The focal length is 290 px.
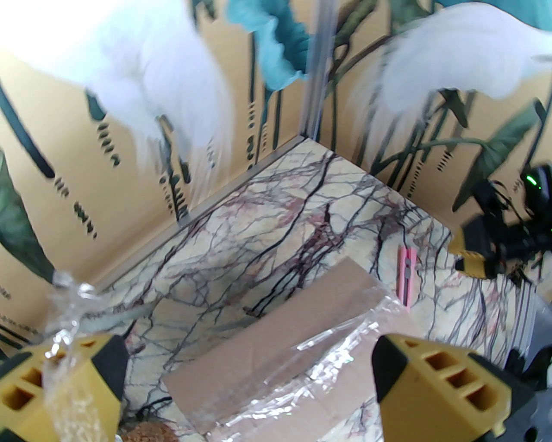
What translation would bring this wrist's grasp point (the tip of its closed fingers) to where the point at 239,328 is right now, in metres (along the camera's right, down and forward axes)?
(-0.011, 0.131, 0.321)

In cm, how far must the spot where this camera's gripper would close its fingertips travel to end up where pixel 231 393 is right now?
16.0

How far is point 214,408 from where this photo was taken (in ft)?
0.649

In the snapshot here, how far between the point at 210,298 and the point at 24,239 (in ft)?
0.994

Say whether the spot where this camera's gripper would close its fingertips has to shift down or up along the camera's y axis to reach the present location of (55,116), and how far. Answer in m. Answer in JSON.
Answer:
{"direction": "up", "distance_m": 0.157}

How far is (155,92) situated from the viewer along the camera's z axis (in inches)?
14.09

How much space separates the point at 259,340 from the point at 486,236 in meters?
0.329

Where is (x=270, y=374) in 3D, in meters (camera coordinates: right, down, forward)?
(0.017, 0.142, 0.221)

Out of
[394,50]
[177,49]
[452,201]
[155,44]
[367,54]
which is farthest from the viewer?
[452,201]

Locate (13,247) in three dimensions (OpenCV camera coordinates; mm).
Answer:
(-327, 49, 286)

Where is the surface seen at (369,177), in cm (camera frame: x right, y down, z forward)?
(27.6, -8.0, 62.5)

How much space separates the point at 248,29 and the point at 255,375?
483 millimetres

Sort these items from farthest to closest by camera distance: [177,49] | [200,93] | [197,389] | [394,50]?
[394,50]
[200,93]
[177,49]
[197,389]

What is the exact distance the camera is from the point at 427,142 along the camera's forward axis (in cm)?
52.6

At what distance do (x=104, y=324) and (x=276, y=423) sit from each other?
337 millimetres

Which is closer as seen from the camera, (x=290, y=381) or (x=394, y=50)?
(x=290, y=381)

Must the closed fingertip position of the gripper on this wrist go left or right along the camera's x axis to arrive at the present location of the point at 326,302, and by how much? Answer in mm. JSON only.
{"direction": "right", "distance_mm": 79}

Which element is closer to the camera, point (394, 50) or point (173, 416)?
point (173, 416)

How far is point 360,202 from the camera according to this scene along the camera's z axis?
0.576 metres

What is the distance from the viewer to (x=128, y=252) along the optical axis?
0.490 metres

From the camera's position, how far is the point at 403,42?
43.0 cm

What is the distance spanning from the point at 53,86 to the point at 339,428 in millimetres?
576

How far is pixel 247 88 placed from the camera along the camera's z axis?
495 mm

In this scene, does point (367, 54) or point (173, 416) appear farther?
point (367, 54)

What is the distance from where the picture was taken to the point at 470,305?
41.4 cm

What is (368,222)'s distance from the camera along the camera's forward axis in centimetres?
54.4

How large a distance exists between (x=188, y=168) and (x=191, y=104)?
0.121 m
